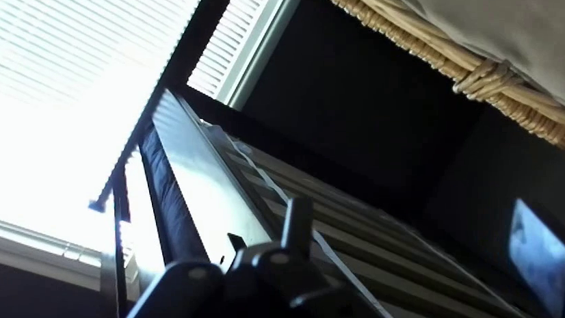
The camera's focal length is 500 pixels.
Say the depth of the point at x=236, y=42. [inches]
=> 63.9 inches
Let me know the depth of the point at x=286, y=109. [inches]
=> 67.6 inches
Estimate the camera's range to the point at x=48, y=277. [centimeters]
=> 161.7 centimeters
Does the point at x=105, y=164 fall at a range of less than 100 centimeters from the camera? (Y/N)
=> N
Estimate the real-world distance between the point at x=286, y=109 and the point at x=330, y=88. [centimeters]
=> 16.8 centimeters
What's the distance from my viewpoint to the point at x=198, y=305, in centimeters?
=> 10.3 centimeters
